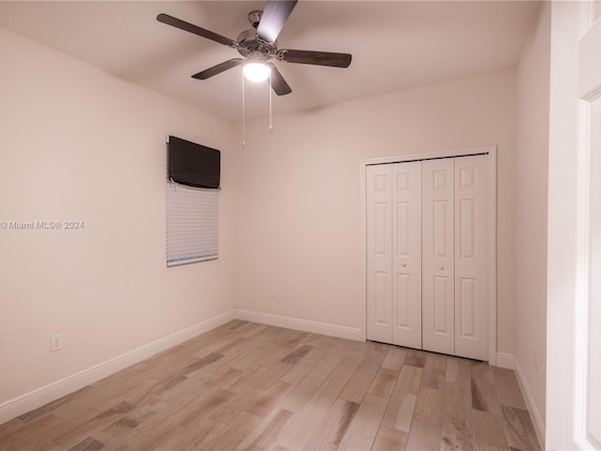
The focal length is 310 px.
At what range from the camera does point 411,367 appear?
2.92 m

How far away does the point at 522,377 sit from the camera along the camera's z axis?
8.38 feet

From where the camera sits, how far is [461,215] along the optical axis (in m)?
3.10

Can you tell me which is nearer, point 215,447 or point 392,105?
point 215,447

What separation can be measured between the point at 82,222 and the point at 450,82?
367cm

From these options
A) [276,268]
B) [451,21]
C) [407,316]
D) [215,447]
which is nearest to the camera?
[215,447]

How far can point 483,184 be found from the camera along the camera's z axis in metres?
3.01

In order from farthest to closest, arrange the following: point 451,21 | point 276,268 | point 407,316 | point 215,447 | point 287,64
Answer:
point 276,268, point 407,316, point 287,64, point 451,21, point 215,447

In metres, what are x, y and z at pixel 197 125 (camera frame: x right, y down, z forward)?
(-1.27, -1.22, 3.70)

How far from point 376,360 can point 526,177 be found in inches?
81.2

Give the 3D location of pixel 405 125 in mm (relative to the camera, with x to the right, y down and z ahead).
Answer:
(1113, -1062, 3321)

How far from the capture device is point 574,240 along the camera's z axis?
72 centimetres

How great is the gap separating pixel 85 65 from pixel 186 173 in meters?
1.31

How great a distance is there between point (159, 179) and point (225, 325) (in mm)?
2057

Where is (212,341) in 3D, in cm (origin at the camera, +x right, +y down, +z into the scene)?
(-102, 133, 349)

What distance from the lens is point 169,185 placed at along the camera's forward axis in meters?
3.33

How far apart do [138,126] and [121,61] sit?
23.8 inches

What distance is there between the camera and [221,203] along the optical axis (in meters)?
4.10

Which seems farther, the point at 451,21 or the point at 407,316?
the point at 407,316

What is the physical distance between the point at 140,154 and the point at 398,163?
2695mm

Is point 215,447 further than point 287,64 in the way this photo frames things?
No

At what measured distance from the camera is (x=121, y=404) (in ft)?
7.41

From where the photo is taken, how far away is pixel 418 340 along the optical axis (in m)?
3.30
